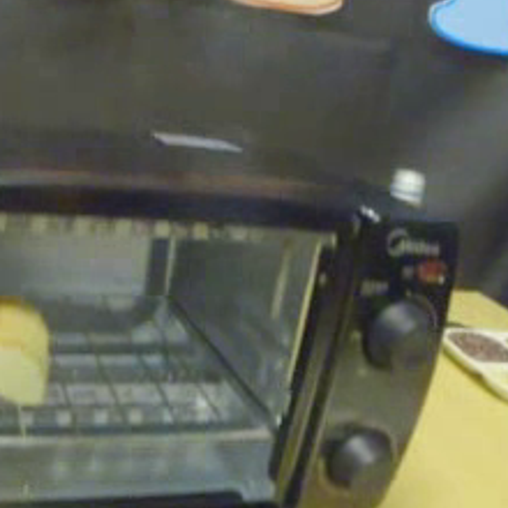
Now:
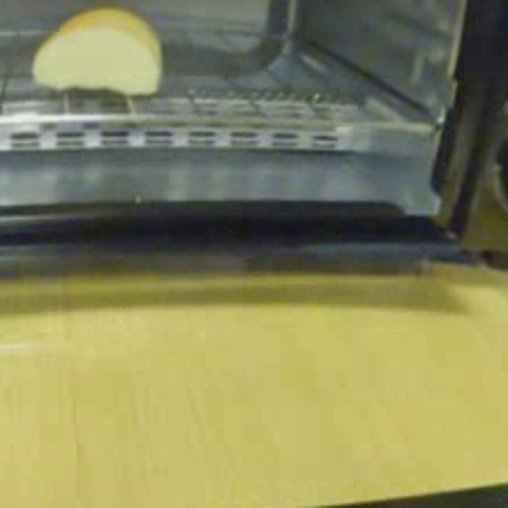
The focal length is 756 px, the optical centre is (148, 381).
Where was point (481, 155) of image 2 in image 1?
[308, 452]
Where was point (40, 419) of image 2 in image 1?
out of view
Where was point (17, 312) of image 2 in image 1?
out of view
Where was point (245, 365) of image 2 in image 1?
out of view
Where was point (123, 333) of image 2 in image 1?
out of view
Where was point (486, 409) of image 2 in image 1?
out of view
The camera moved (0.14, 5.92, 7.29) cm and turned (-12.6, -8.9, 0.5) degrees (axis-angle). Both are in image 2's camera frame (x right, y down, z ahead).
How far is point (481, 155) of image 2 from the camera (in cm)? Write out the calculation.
Match in image 1: (308, 452)
Lens distortion: too large to triangulate
Depth by eye ≈ 25.7 cm
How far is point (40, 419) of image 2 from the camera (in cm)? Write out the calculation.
Match in image 1: out of view, so can't triangulate
Depth by eye ≈ 22.1 cm
